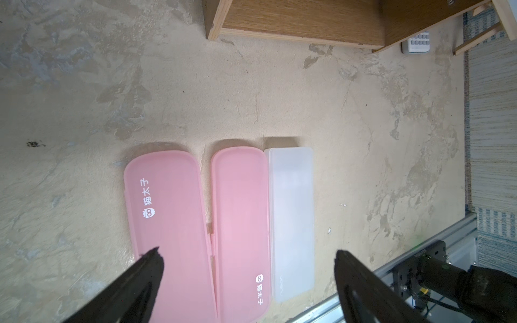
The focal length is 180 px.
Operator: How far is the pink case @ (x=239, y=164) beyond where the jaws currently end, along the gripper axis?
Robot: 13.5 centimetres.
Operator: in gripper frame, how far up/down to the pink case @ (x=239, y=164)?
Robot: Down 2.1 centimetres.
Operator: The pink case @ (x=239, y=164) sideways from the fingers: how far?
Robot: Left 1.5 centimetres.
